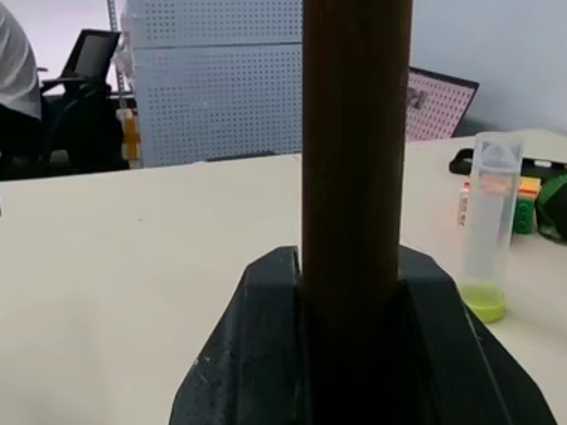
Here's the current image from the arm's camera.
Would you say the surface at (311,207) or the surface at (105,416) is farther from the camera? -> surface at (105,416)
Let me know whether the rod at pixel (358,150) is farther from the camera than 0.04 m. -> Yes.
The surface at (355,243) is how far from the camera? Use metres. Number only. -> 0.071
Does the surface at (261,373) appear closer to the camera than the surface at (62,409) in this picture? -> Yes.
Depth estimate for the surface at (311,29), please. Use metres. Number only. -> 0.067
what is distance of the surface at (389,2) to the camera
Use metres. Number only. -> 0.064
